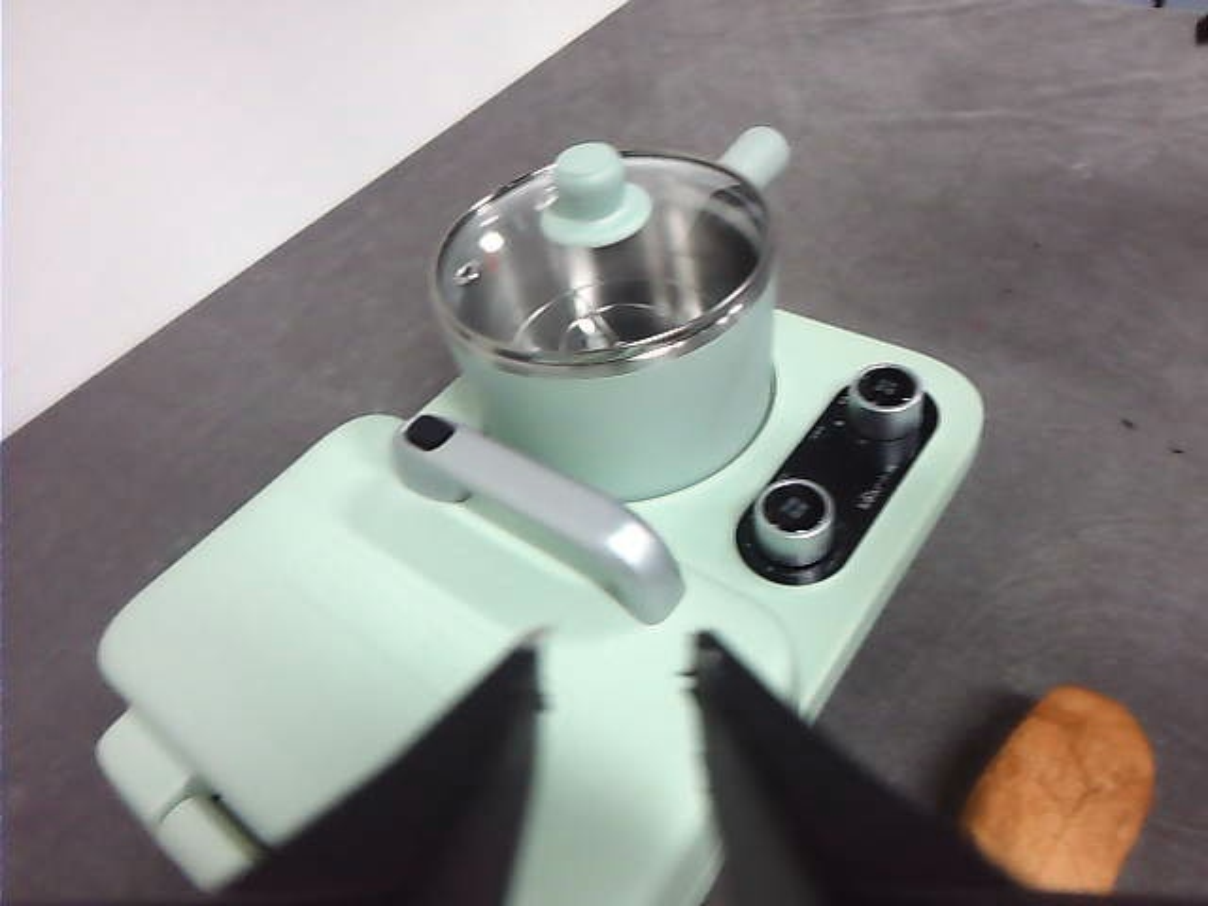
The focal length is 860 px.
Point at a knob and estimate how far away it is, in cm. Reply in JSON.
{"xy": [584, 191], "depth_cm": 35.9}
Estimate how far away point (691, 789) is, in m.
0.278
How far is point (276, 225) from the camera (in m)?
0.714
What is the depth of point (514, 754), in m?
0.098
